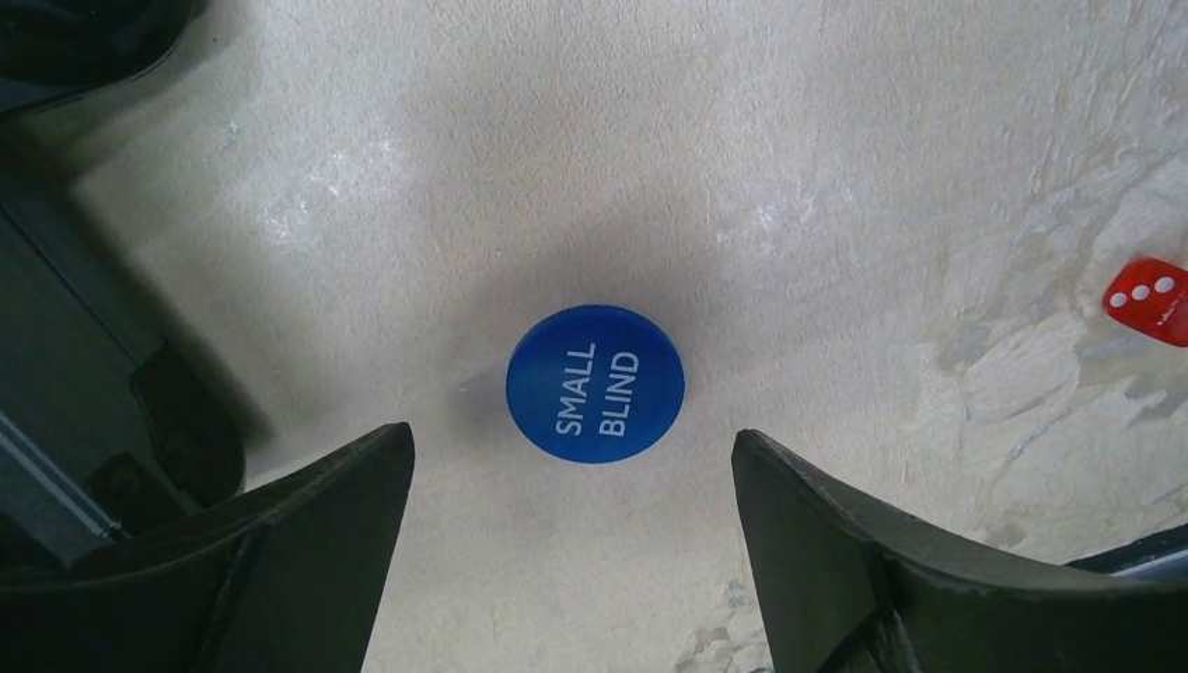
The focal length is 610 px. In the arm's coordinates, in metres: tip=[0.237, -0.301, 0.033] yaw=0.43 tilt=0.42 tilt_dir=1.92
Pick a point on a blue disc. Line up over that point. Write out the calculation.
Blue disc: at (596, 375)
Going straight down, the gripper lands at: (572, 401)
Error right in the picture ≈ 0.006 m
Error up in the picture ≈ 0.008 m
Picture right, in the arm's axes = (cos(yaw), sin(yaw)) = (cos(0.43), sin(0.43)) = (0.909, 0.417)
Picture up, in the arm's axes = (-sin(yaw), cos(yaw)) = (-0.417, 0.909)
Move = error right × picture right + error up × picture up = 0.006 × (0.909, 0.417) + 0.008 × (-0.417, 0.909) = (0.002, 0.010) m
Target = tip + move = (0.237, -0.301) + (0.002, 0.010) = (0.239, -0.291) m
Length of the move = √(0.002² + 0.010²) = 0.010 m
Already lined up (within 0.02 m)? 0.010 < 0.02, so yes
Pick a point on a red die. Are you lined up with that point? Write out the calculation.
Red die: at (1145, 297)
Going straight down, the gripper lands at: (572, 401)
Error right in the picture ≈ 0.147 m
Error up in the picture ≈ 0.032 m
Picture right, in the arm's axes = (cos(yaw), sin(yaw)) = (cos(0.43), sin(0.43)) = (0.909, 0.417)
Picture up, in the arm's axes = (-sin(yaw), cos(yaw)) = (-0.417, 0.909)
Move = error right × picture right + error up × picture up = 0.147 × (0.909, 0.417) + 0.032 × (-0.417, 0.909) = (0.120, 0.090) m
Target = tip + move = (0.237, -0.301) + (0.120, 0.090) = (0.357, -0.211) m
Length of the move = √(0.120² + 0.090²) = 0.150 m
Lined up (within 0.02 m)? 0.150 ≥ 0.02, so no
